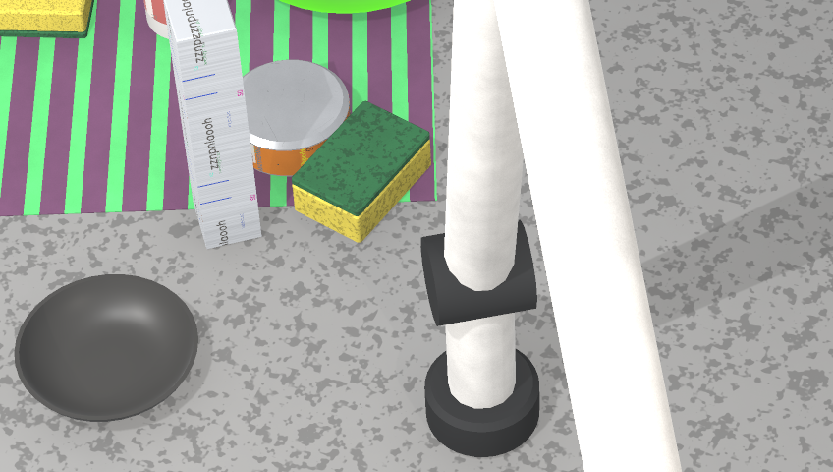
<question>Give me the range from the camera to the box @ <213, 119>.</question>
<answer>around 1.81 metres</answer>
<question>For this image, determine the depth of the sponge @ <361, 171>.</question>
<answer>around 1.90 metres</answer>
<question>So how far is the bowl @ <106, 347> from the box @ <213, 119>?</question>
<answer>around 0.17 metres</answer>
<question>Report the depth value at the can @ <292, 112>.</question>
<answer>around 1.94 metres</answer>
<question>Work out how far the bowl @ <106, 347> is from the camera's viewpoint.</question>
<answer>around 1.85 metres</answer>
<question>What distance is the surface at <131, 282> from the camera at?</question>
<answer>around 1.86 metres</answer>
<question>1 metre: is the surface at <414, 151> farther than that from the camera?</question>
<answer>yes</answer>
